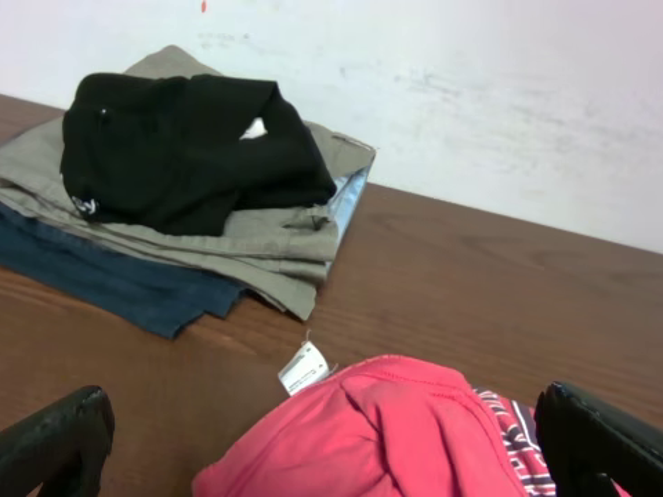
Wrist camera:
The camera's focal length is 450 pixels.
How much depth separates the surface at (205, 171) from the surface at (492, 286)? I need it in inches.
5.3 in
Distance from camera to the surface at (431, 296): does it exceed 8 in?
yep
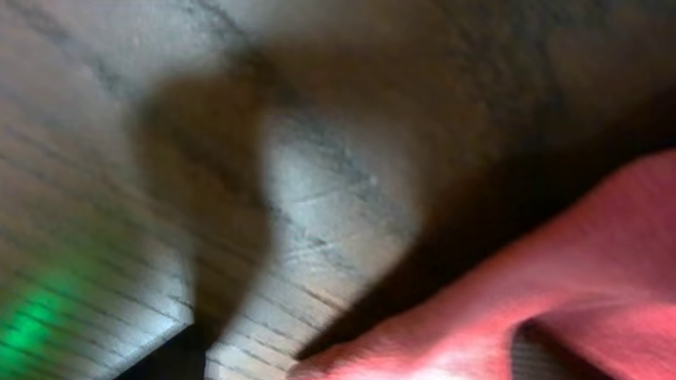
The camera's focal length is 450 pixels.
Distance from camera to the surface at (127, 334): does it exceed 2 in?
yep
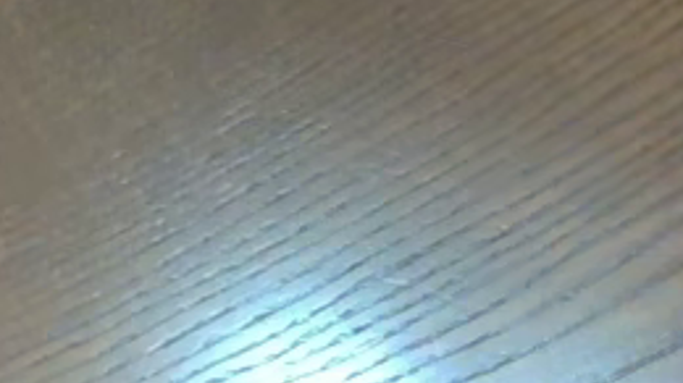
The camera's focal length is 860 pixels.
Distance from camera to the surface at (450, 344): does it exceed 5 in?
yep
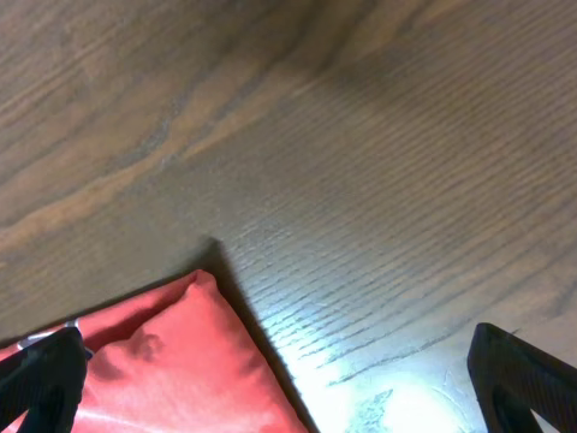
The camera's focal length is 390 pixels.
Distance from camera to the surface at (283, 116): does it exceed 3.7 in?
yep
